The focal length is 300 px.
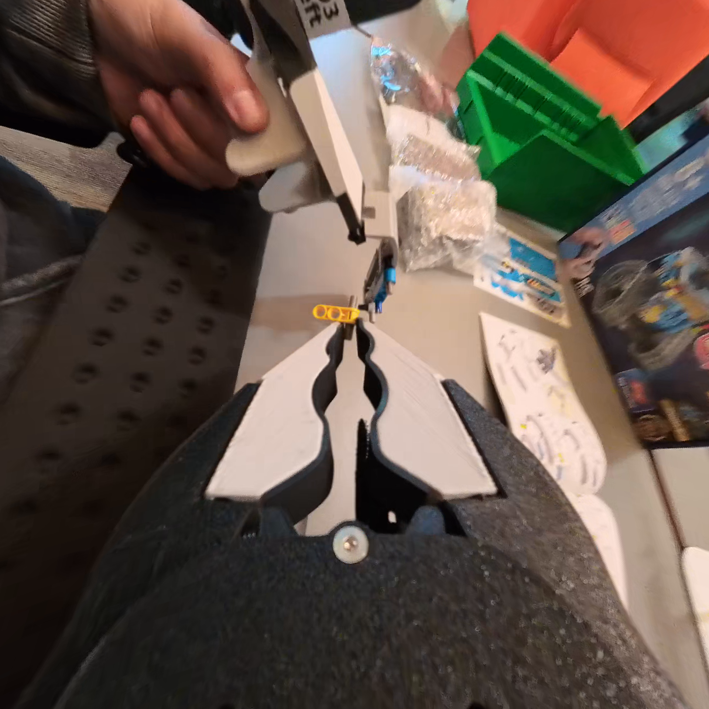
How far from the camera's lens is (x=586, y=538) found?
0.183 ft

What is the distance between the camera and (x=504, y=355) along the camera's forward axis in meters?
0.325

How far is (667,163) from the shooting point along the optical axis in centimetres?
35.6

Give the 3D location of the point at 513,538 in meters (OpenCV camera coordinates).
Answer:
(0.030, 0.034, 0.056)

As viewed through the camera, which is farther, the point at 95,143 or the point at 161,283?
the point at 95,143

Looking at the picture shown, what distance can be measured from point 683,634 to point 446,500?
45.5cm

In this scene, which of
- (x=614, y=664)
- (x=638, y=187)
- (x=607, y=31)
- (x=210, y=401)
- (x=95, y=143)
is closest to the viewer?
(x=614, y=664)

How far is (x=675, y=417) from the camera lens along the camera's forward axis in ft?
1.142

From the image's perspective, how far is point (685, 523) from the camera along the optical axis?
0.359 meters

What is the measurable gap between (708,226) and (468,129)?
308 mm

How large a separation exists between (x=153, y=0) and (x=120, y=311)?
152mm

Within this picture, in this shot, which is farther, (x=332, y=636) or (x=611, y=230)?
(x=611, y=230)

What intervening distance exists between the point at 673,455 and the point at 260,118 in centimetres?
59.7

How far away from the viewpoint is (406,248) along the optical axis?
30.5cm

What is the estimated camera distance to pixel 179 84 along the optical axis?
0.524 feet

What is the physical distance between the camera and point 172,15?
14.0cm

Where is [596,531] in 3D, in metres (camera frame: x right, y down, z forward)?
(0.222, 0.163, 0.273)
